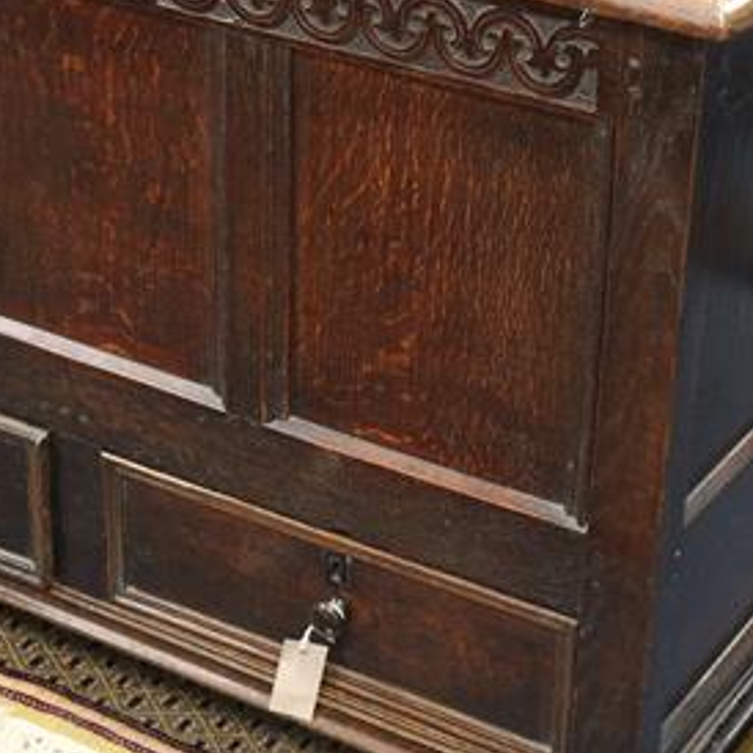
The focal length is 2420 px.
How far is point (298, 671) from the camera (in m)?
1.983
